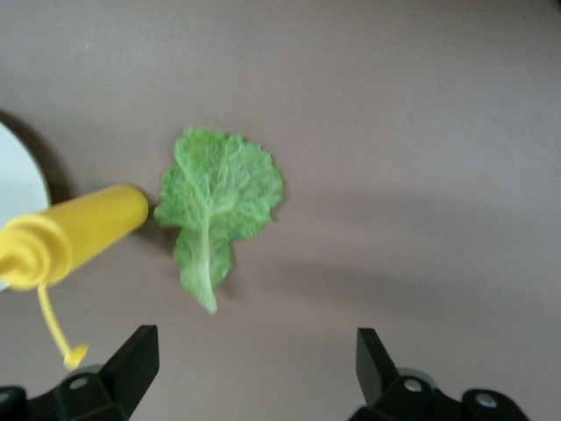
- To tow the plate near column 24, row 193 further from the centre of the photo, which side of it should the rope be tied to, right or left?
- Left
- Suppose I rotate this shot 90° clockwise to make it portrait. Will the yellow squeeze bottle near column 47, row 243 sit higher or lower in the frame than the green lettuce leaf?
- Higher
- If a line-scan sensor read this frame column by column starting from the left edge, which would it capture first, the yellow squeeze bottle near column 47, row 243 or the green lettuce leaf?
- The yellow squeeze bottle
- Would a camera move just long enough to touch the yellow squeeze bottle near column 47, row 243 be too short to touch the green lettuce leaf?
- Yes
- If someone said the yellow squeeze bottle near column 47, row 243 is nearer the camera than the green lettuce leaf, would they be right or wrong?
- Right
